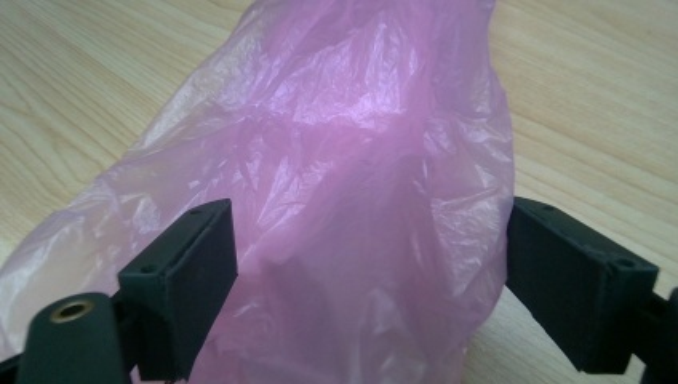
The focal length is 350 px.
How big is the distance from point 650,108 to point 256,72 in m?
0.187

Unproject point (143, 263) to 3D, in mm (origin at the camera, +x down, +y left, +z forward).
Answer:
(13, 36, 64)

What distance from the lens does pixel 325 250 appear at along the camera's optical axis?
0.317 ft

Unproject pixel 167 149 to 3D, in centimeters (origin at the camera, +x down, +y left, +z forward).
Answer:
(-1.6, 6.4, 12.9)

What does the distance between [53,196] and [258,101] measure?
0.285 ft

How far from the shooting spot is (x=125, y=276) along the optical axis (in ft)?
0.198

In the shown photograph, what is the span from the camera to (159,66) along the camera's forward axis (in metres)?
0.170

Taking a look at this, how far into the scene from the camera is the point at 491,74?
16.5 cm

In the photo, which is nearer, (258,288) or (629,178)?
(258,288)

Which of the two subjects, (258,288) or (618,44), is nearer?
(258,288)

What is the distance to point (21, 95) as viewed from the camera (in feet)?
0.519

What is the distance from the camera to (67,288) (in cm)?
9.2

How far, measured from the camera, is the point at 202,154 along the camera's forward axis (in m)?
0.128

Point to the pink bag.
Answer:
[360, 160]

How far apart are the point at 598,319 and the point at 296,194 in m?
0.083

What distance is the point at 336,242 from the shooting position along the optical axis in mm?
98

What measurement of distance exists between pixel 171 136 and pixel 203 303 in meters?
0.085
